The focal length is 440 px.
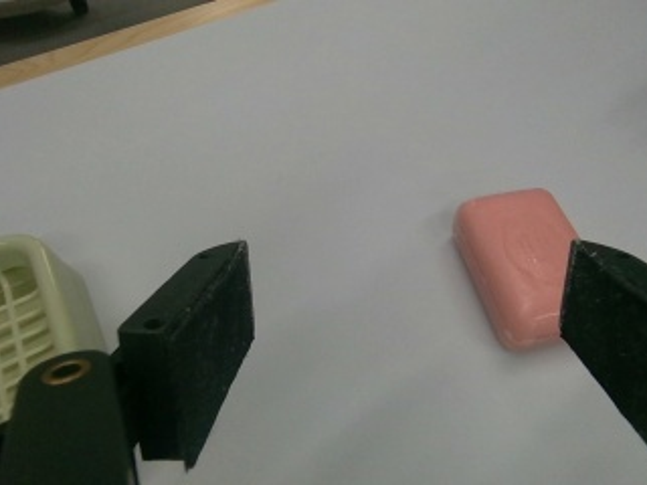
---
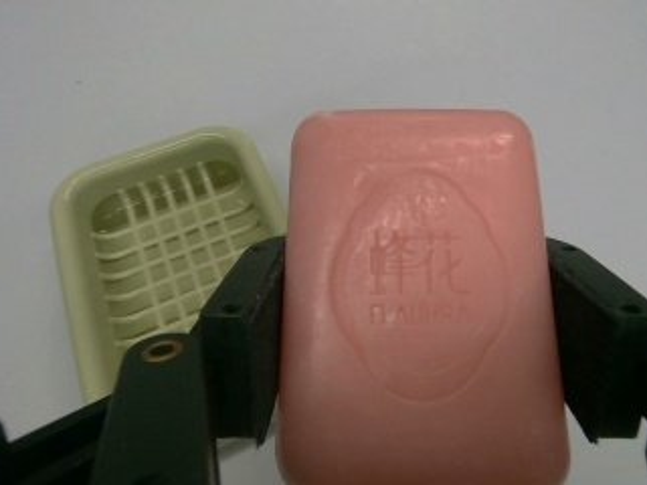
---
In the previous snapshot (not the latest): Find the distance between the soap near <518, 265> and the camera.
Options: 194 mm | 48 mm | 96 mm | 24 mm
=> 194 mm
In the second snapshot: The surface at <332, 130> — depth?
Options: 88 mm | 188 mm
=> 88 mm
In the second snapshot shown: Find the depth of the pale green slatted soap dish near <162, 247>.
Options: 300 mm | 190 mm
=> 190 mm
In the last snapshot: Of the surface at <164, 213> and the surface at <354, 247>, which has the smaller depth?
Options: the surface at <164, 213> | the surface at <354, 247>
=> the surface at <354, 247>
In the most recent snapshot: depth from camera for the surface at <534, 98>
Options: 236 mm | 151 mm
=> 236 mm
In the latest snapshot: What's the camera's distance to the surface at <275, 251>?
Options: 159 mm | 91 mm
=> 91 mm
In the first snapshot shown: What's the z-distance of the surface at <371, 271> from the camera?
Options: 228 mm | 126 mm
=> 228 mm
